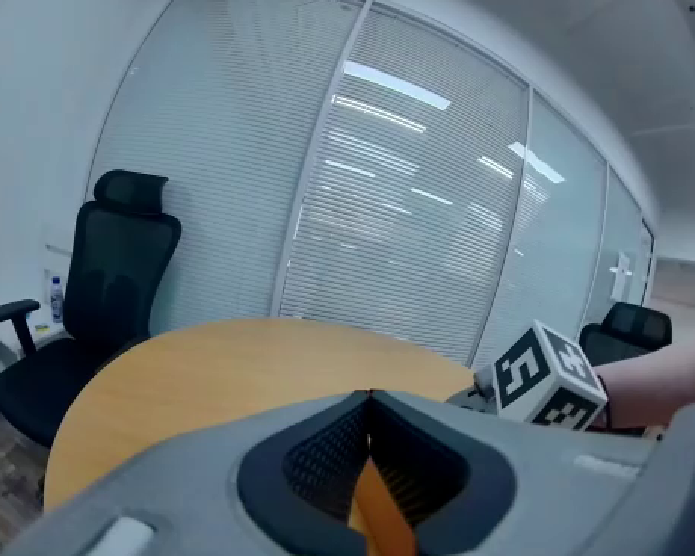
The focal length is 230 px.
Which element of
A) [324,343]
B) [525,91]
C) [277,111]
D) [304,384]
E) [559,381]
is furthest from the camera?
[525,91]

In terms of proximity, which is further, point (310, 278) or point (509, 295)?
point (509, 295)

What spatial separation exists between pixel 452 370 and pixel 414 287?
0.463m

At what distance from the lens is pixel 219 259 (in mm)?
945

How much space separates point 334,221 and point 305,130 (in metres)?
0.423

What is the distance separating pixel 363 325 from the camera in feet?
3.451

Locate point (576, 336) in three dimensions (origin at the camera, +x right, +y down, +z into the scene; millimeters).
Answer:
(1852, 486, 1303)

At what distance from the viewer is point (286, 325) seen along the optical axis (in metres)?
0.791

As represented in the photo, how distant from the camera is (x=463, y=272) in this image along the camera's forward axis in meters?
1.078

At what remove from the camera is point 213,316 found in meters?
0.984

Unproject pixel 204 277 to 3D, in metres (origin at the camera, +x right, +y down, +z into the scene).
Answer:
(-0.637, -0.004, 0.949)

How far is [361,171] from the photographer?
0.944 meters

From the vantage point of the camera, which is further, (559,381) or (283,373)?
(283,373)

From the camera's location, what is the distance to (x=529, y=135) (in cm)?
98.6

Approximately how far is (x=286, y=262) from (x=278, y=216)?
0.641 feet

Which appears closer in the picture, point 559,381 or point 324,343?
point 559,381

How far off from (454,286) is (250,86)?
136.4cm

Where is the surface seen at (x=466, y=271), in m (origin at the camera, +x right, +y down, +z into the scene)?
(0.609, -0.036, 1.078)

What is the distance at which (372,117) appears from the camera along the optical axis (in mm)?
907

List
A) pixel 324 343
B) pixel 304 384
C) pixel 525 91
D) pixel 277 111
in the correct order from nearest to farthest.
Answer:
pixel 304 384
pixel 324 343
pixel 277 111
pixel 525 91

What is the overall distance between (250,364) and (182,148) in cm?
97.9

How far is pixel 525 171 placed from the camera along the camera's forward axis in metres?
1.025

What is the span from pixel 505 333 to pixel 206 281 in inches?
64.00
